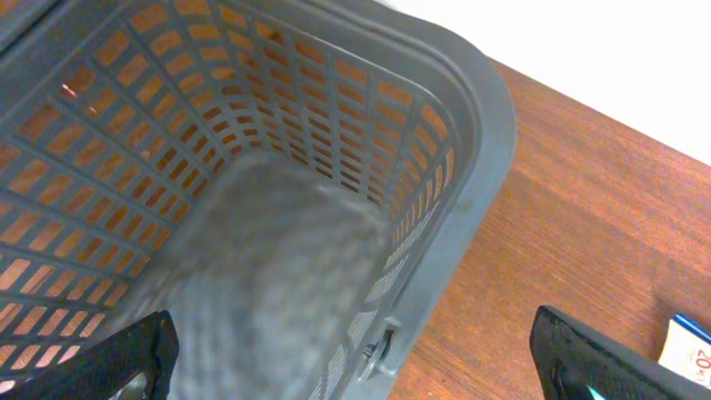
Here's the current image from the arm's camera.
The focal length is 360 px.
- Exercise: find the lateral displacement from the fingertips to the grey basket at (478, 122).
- 2.5 inches right or so.
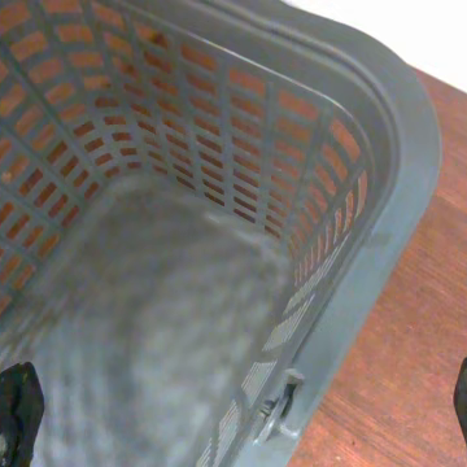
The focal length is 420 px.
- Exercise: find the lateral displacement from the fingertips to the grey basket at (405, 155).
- 2.6 inches right or so.
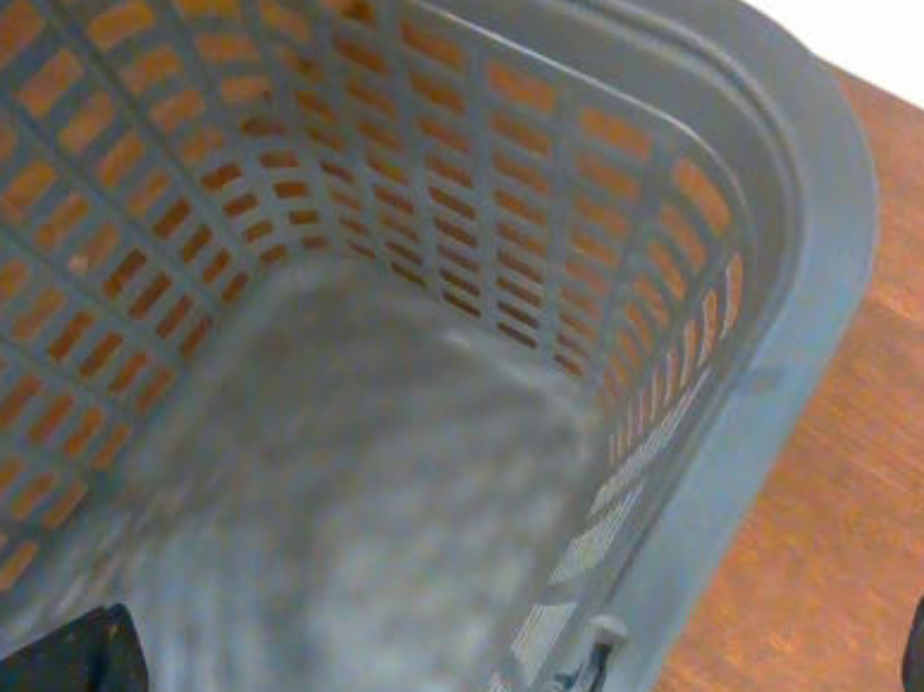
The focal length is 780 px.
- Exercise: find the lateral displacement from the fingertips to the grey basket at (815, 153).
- 2.7 inches right or so.
